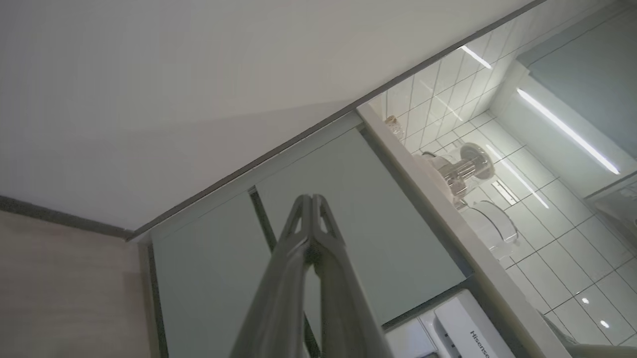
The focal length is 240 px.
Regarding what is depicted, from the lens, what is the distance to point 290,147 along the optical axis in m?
0.784

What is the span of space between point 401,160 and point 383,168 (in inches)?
2.08

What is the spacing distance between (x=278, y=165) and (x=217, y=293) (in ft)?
1.321

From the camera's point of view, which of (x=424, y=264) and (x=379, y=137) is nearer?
(x=424, y=264)

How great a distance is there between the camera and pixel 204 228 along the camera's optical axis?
76.5 centimetres

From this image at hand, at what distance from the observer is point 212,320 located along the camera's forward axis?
0.634 m

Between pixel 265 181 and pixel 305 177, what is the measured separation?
0.131 metres

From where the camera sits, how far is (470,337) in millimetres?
491

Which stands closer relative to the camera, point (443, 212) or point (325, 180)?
point (443, 212)

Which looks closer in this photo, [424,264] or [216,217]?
[424,264]

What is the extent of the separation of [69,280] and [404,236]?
902mm

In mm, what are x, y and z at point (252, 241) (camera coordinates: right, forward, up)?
(-186, 698, -202)

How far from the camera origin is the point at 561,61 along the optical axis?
2.924 feet

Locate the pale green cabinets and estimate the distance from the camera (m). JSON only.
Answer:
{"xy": [348, 223], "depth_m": 0.638}

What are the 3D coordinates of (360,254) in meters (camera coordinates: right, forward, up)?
(0.104, 0.597, -0.204)

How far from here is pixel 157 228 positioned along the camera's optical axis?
0.820 meters

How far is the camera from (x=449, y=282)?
20.65 inches

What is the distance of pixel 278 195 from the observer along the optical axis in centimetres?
73.3
